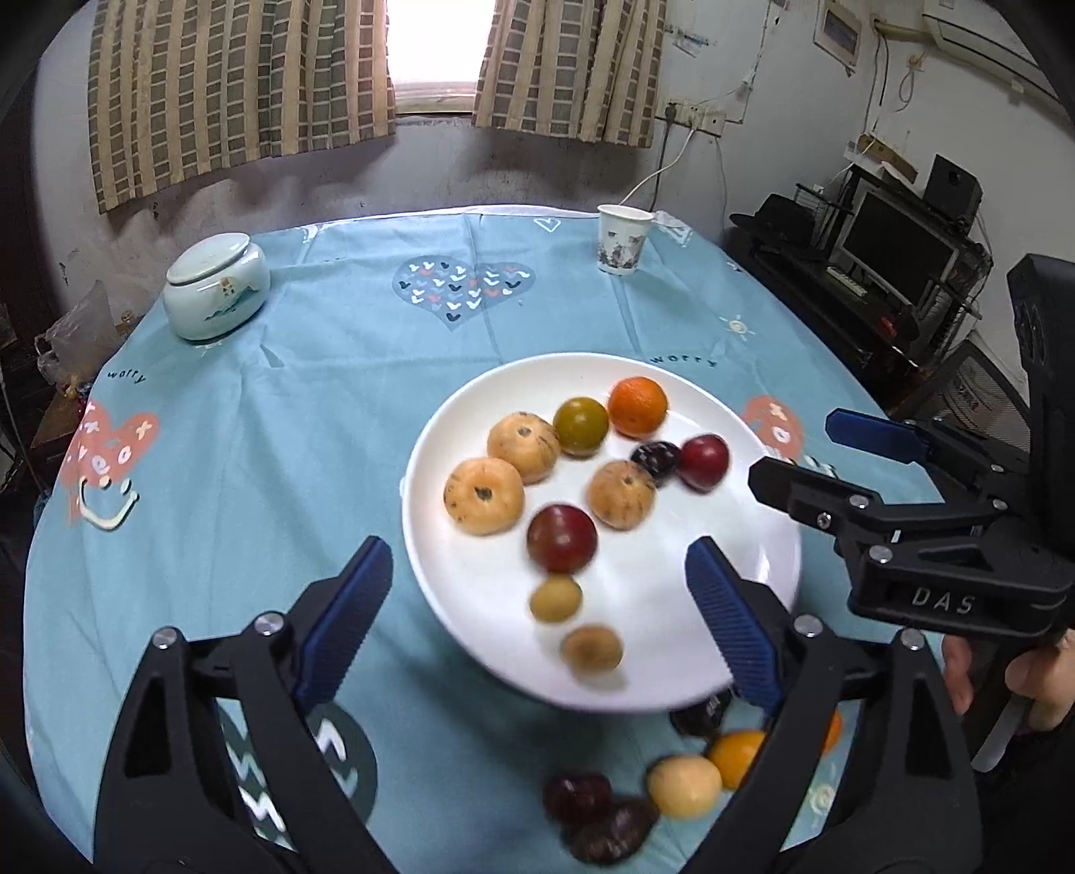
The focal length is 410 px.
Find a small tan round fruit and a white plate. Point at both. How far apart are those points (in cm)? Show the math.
Small tan round fruit: pixel (483, 489), depth ≈ 22.6 cm
White plate: pixel (476, 583), depth ≈ 21.5 cm
Difference in the image plane ≈ 5.2 cm
Depth difference = 22.6 − 21.5 = 1.1 cm
Total distance = √(difference in the image plane² + depth difference²) = √(5.2² + 1.1²) = 5.3 cm
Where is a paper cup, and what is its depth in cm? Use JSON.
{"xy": [625, 226], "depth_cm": 45.8}
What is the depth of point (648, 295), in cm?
47.0
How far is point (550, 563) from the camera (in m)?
0.206
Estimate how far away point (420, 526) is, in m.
0.214
